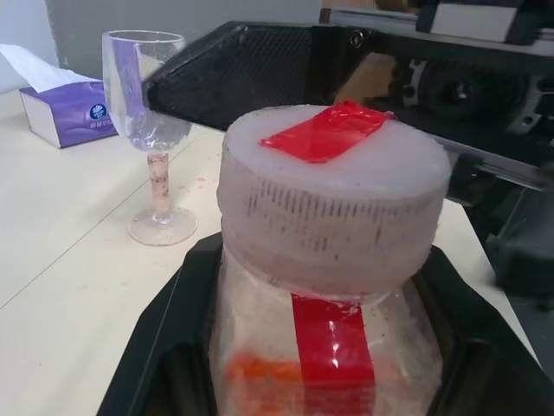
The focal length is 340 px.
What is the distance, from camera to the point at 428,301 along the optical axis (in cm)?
6.7

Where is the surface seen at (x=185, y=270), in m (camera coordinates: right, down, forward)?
(-0.020, 0.013, 0.071)

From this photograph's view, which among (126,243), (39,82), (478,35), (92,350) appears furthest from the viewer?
(39,82)

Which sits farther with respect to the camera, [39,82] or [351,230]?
[39,82]

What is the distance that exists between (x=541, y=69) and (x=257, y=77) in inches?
2.76

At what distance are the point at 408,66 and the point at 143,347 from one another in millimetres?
103

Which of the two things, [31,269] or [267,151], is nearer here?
[267,151]

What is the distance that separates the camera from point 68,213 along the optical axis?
1.132 feet

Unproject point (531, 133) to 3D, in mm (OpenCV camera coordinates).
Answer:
(64, -19, 87)

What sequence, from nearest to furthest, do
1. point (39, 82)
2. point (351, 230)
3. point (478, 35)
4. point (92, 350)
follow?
point (351, 230) < point (478, 35) < point (92, 350) < point (39, 82)

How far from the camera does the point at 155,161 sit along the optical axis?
29.8cm

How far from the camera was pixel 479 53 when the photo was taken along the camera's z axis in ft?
0.294

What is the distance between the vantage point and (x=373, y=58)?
11.1cm

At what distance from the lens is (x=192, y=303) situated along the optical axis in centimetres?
6.4

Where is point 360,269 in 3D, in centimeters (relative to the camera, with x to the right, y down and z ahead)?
(1.3, 1.0, 5.8)

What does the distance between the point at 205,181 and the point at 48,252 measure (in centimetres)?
18.4

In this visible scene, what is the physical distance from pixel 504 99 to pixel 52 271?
12.61 inches

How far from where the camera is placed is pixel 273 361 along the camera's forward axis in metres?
0.061

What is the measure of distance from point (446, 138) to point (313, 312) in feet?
0.213

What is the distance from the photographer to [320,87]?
0.359 feet

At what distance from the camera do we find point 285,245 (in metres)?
0.057

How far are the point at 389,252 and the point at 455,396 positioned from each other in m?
0.032

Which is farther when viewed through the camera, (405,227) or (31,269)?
(31,269)
